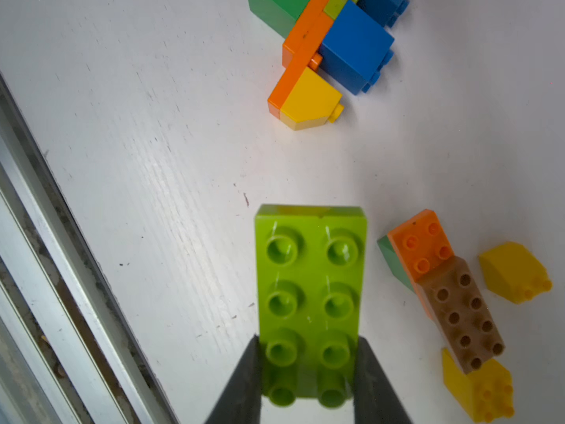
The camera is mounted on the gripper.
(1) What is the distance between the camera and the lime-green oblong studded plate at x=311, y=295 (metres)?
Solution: 0.085 metres
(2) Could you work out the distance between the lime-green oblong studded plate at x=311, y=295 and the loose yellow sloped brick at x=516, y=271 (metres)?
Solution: 0.205 metres
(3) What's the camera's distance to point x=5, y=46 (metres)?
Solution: 0.192 metres
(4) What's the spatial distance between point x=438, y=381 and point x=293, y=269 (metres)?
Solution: 0.233 metres
